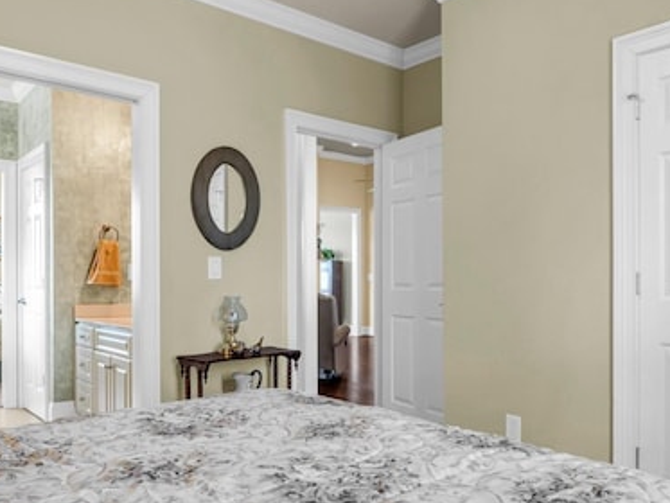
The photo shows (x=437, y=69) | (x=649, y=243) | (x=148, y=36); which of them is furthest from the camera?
(x=437, y=69)

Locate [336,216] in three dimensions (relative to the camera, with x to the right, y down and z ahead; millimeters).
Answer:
(23, -613, 11151)

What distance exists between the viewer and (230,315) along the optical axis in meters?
3.46

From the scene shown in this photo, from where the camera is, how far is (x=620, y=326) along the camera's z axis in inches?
107

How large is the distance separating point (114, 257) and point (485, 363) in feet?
9.77

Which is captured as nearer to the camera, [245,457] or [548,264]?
[245,457]

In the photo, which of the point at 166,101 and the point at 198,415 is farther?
the point at 166,101

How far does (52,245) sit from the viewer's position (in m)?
4.58

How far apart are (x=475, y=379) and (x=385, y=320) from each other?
1206 mm

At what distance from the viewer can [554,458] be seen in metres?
1.29

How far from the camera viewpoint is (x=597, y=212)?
2835mm

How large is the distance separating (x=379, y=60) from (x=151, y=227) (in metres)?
2.11

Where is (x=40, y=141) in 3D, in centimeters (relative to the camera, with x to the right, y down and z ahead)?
(-233, -86, 484)

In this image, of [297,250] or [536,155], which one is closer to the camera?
[536,155]

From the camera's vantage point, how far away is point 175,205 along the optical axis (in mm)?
3351

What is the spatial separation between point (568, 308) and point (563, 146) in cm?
77

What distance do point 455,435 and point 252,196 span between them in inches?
96.8

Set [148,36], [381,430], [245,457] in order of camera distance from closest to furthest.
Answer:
[245,457] → [381,430] → [148,36]

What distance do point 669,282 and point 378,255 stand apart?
2175 mm

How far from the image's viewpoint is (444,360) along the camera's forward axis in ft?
11.6

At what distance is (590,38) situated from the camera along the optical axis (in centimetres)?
293

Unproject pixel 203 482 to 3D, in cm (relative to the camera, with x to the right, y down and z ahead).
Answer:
(-25, 43, 111)

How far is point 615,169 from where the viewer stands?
9.11ft
